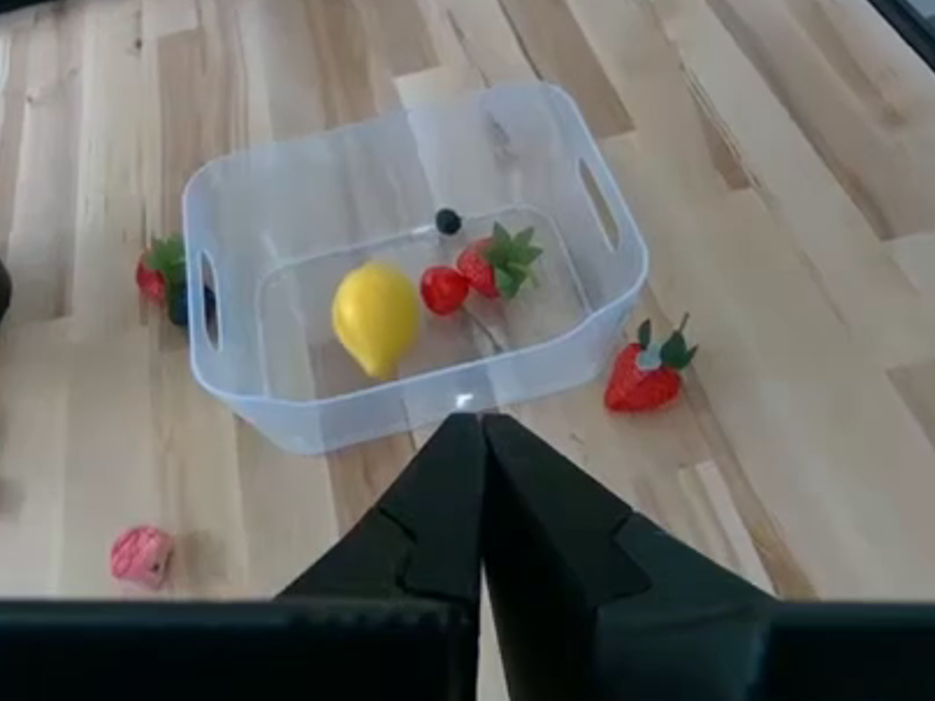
If the wrist camera were aimed at the small red fruit seen at (446, 284), which way should it pan to aim at the small strawberry seen at (163, 261), left or right? left
If you flipped this picture across its vertical axis, on which side of the lemon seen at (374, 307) would the small strawberry seen at (163, 261) be: left or right? right
